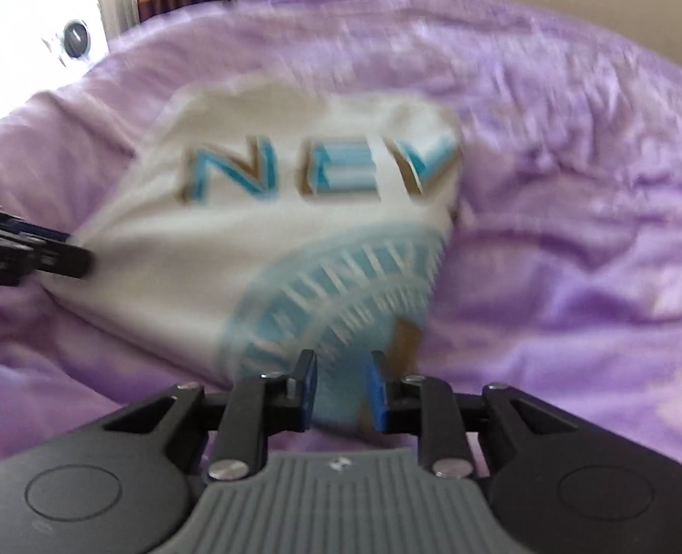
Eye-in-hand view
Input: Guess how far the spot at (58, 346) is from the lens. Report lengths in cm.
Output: Estimated at 19.8 cm.
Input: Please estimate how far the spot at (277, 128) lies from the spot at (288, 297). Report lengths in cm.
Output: Around 18.9 cm.
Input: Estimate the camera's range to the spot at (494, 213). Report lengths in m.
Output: Looks like 0.262 m.
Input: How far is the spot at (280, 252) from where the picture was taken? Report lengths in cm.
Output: It's 20.9 cm away.
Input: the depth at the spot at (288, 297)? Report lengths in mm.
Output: It's roughly 194 mm from the lens.
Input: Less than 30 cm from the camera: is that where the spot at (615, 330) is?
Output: yes
